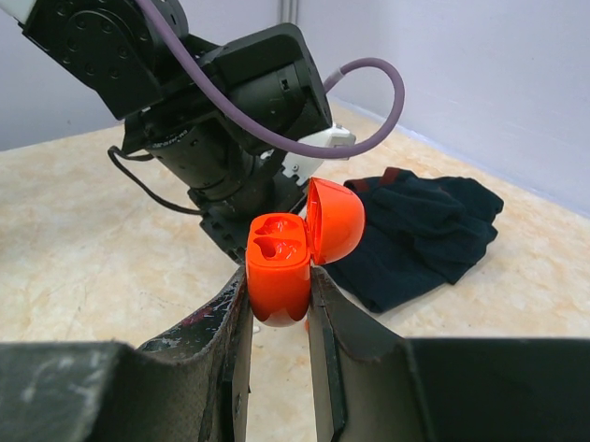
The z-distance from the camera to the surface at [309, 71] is 21.7cm.
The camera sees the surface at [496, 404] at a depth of 3.1cm.
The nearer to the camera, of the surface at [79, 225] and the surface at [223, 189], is the surface at [223, 189].
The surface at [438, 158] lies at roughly 67.1cm from the camera.
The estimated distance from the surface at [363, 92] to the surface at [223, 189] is 63.4cm.
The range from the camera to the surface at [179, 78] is 22.0cm.
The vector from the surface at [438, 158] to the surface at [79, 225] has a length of 59.0cm.
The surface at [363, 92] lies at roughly 81.4cm from the camera.
